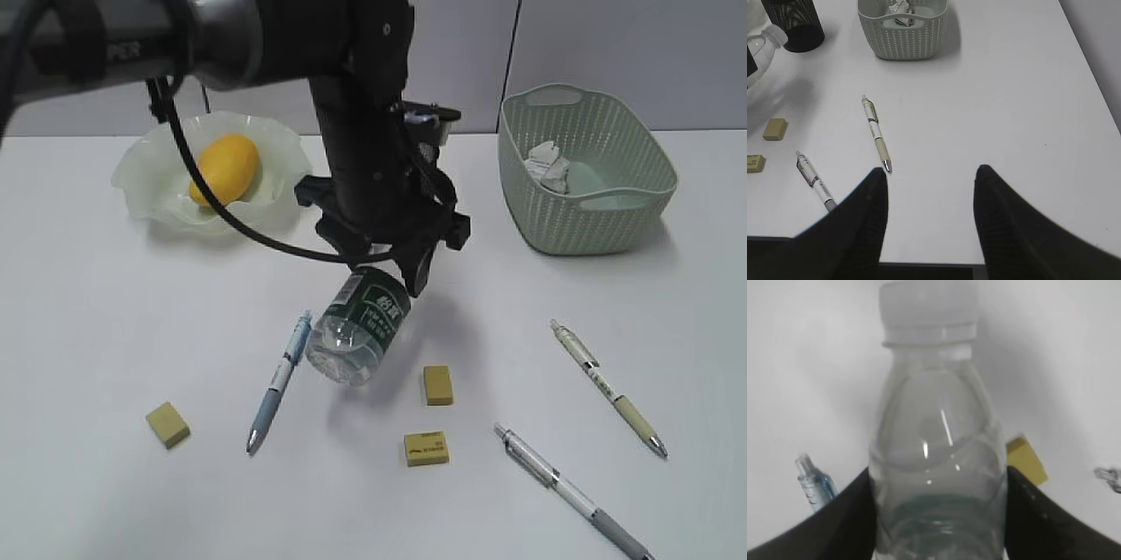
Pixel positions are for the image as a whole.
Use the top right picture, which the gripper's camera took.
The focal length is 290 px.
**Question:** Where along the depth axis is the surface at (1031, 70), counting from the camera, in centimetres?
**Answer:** In this image, the depth of the surface at (1031, 70) is roughly 50.0 cm.

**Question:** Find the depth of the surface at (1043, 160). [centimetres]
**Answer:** Along the camera's viewing axis, the surface at (1043, 160) is 39.3 cm out.

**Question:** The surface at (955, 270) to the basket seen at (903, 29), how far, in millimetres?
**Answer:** The real-world distance between the surface at (955, 270) and the basket seen at (903, 29) is approximately 346 mm.

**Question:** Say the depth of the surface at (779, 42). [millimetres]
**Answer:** Measured from the camera, the surface at (779, 42) is 397 mm away.

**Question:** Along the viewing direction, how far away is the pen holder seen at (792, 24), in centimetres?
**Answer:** The range from the camera to the pen holder seen at (792, 24) is 49.2 cm.

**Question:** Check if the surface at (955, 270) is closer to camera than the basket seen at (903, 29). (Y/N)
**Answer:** Y.

